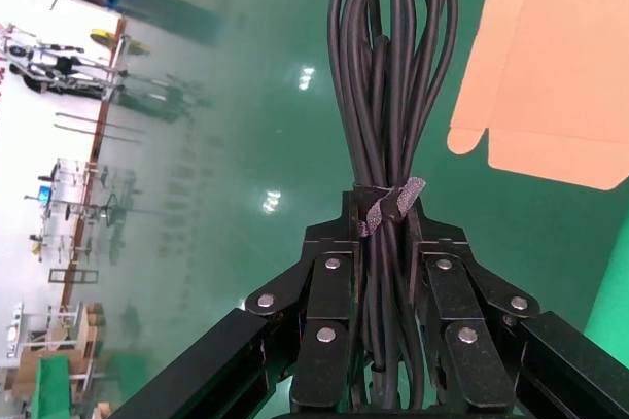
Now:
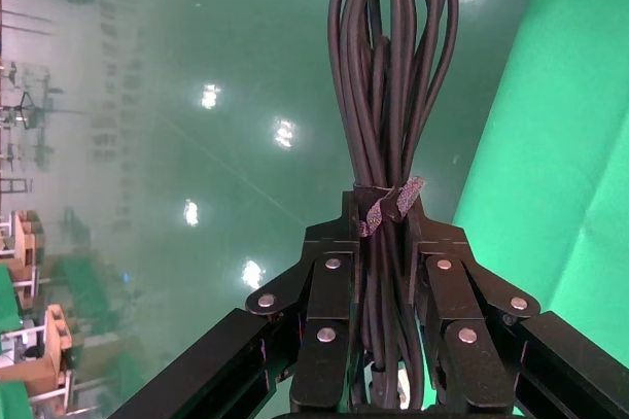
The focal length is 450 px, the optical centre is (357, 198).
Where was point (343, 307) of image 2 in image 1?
on the gripper
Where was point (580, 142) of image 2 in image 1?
out of view
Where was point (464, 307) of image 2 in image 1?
on the gripper
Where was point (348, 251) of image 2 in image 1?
on the gripper
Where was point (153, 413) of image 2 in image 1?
on the gripper
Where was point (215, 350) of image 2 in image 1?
on the gripper
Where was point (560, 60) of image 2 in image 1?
out of view
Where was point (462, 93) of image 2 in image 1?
[563, 279]
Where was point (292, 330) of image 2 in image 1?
on the gripper
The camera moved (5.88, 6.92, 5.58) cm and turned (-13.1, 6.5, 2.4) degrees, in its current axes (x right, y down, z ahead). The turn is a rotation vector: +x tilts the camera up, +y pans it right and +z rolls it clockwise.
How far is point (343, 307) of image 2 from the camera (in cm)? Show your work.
Same point in image 1: it moves with the camera, so can't triangulate
Estimated depth ~ 10.3 cm
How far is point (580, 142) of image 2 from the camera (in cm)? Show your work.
Same point in image 1: out of view, so can't triangulate
Estimated depth ~ 36.8 cm
